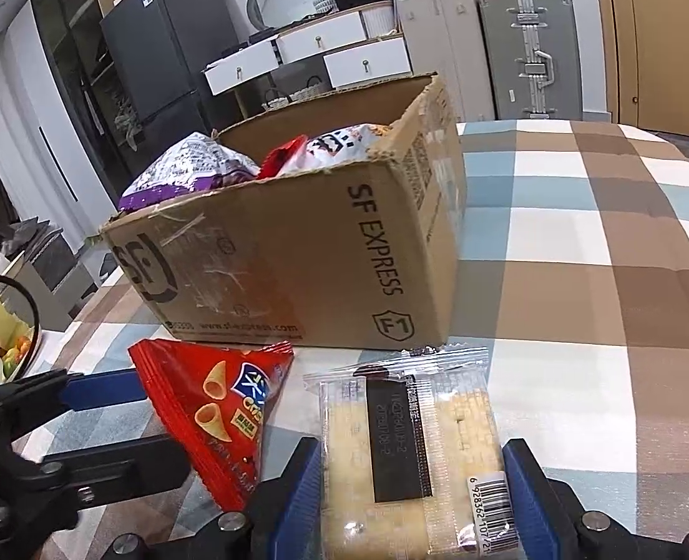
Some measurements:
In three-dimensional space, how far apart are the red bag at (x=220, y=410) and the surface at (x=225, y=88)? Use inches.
roughly 79.7 inches
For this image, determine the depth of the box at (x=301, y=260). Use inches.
roughly 6.6 inches
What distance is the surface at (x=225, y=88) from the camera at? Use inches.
roughly 69.2 inches
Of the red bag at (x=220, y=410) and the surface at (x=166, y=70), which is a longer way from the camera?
the surface at (x=166, y=70)
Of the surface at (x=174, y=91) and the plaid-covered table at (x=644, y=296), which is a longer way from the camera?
the surface at (x=174, y=91)
